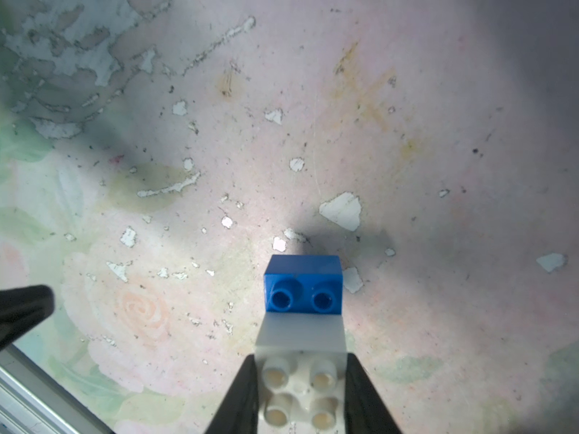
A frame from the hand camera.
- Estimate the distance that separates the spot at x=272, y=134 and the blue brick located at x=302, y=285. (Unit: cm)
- about 7.0 centimetres
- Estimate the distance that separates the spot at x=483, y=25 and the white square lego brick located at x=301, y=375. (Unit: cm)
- about 14.4 centimetres
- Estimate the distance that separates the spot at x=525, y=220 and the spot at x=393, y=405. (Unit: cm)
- about 12.1 centimetres
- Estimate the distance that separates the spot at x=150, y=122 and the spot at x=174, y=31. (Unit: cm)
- about 4.2 centimetres
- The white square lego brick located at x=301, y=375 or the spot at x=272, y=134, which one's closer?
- the white square lego brick located at x=301, y=375
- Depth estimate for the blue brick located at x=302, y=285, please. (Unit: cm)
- about 9.6 centimetres
